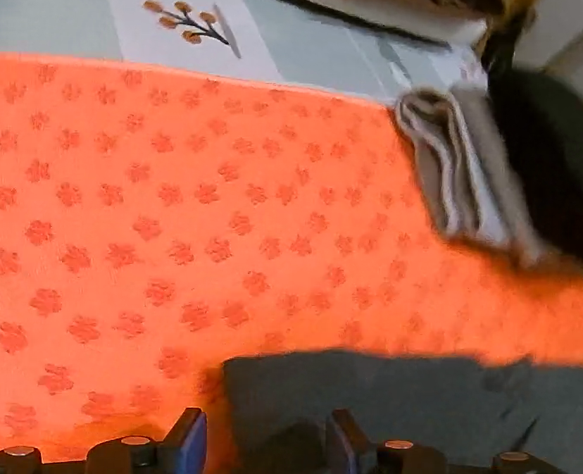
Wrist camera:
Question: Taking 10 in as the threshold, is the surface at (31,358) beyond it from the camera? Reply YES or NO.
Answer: NO

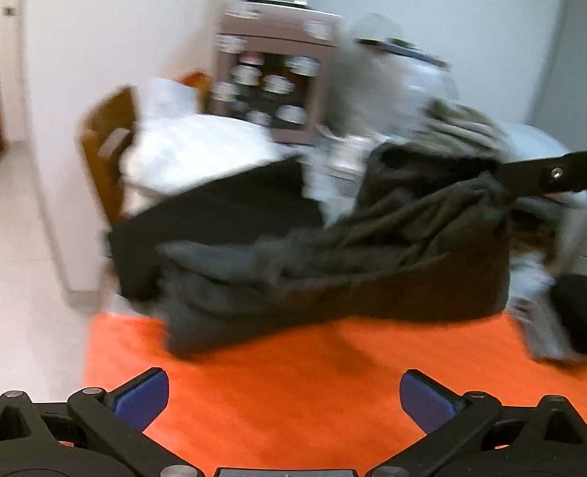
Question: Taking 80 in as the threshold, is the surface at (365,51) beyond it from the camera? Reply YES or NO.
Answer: NO

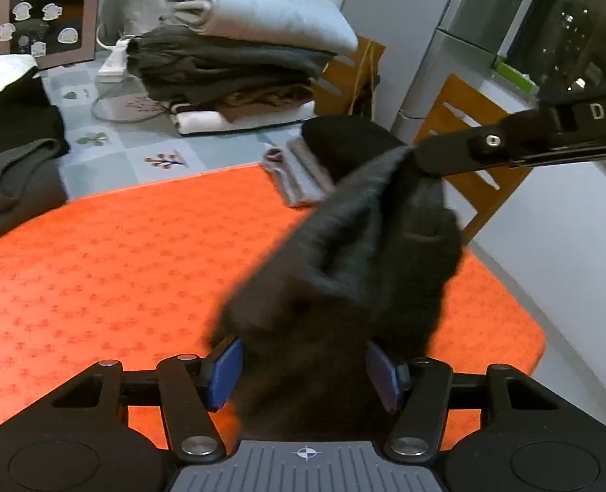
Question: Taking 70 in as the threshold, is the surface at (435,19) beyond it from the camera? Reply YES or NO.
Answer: NO

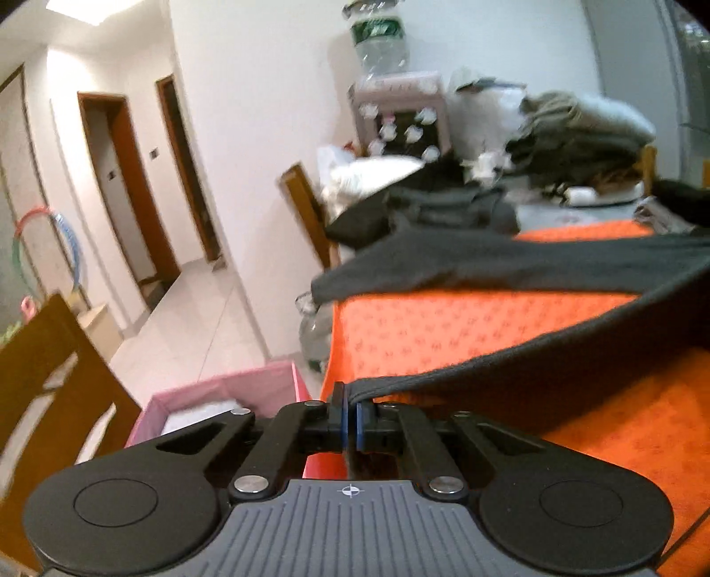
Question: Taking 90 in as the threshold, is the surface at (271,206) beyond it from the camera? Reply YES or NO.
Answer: NO

